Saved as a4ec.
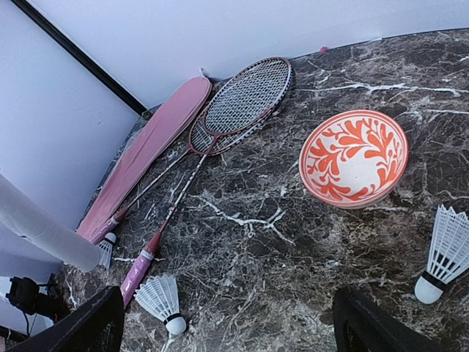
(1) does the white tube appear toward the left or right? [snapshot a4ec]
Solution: Left.
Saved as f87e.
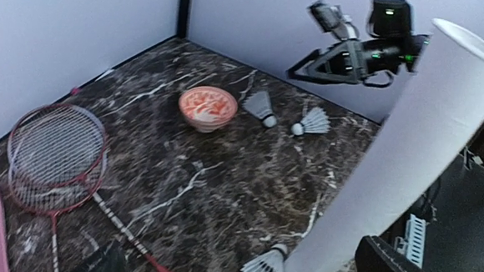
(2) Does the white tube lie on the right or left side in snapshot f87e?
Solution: Right.
